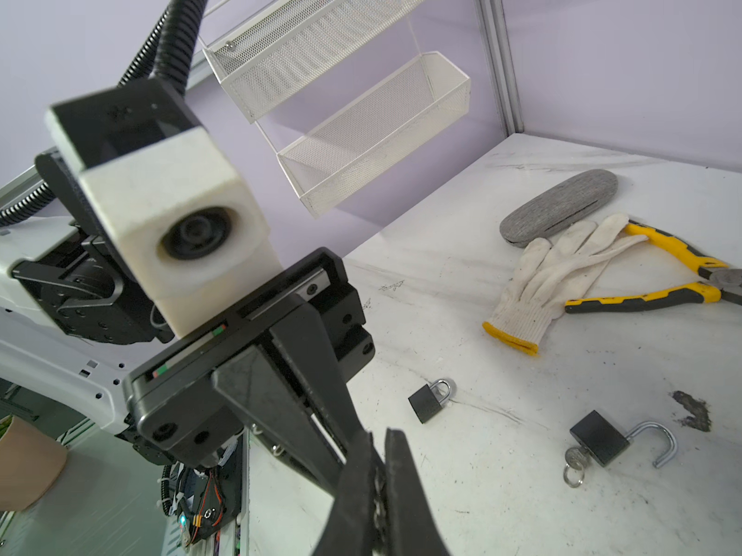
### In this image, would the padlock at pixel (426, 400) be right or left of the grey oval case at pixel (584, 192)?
Left

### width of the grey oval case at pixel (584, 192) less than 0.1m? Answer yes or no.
Yes

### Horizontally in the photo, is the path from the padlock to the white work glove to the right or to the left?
Right

